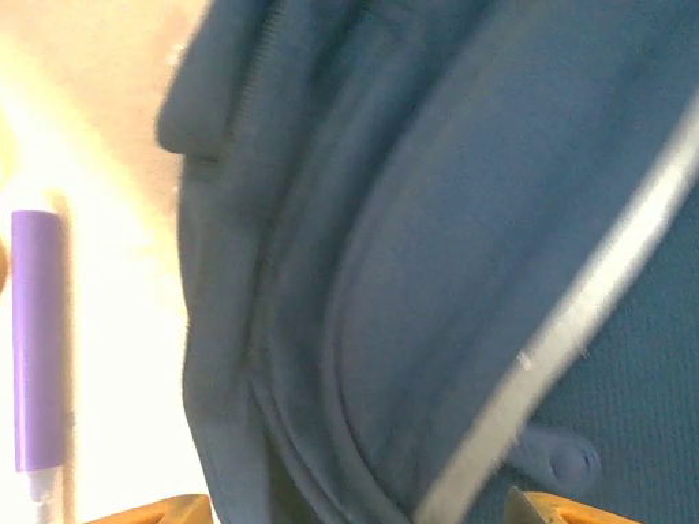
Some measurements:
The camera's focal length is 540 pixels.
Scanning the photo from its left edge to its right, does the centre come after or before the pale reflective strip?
Before.
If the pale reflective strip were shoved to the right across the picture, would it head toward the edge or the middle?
The edge.
